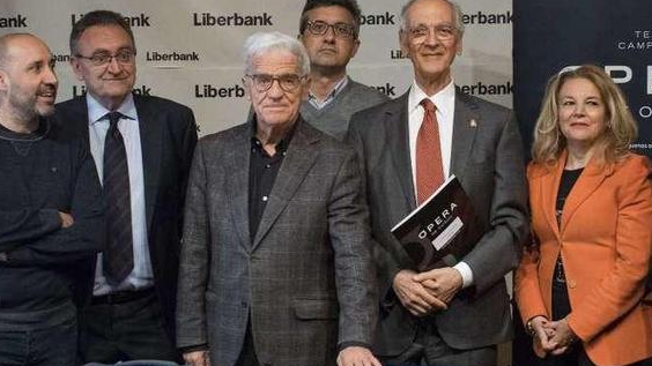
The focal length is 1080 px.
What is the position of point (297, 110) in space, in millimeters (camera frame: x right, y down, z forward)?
(-82, -212, 3145)

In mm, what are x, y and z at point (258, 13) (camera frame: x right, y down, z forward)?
(-302, -760, 4842)

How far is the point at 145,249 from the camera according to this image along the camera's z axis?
351 centimetres

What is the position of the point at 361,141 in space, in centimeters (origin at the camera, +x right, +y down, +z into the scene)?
(11, -13, 340)

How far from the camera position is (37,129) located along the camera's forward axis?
10.9 ft

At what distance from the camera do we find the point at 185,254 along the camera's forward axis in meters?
3.15

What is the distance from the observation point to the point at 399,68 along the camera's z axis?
15.9ft

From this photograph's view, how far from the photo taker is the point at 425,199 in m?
3.30

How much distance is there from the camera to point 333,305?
3.15 metres

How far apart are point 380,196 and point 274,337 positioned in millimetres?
569

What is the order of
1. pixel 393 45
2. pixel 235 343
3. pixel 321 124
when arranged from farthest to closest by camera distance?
pixel 393 45
pixel 321 124
pixel 235 343

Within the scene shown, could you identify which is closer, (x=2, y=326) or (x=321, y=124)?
(x=2, y=326)

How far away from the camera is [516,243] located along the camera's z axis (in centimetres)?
327

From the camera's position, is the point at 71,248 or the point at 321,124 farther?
the point at 321,124

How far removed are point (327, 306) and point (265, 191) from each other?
1.24 feet

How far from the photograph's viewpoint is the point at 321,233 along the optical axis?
3096mm

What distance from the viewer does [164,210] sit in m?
3.53

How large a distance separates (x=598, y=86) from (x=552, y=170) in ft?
1.00

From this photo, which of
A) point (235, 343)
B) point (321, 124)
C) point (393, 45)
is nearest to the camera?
point (235, 343)

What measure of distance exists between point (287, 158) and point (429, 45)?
0.61 metres

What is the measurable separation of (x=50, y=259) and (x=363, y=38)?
6.90 ft

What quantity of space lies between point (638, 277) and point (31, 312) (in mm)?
1822
